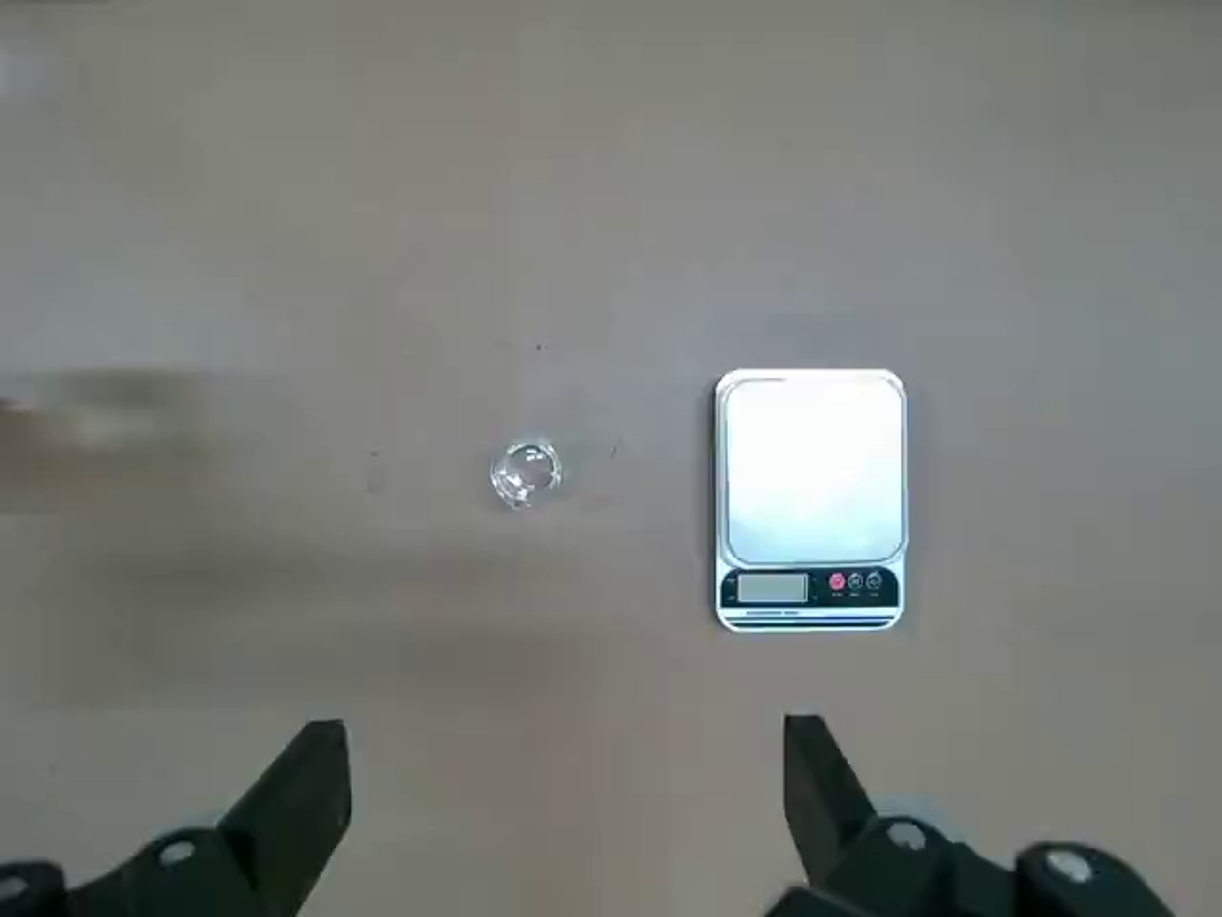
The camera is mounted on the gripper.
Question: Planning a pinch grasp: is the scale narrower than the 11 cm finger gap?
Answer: no

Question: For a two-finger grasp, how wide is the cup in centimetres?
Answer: 5.6

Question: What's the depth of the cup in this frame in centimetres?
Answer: 58.7

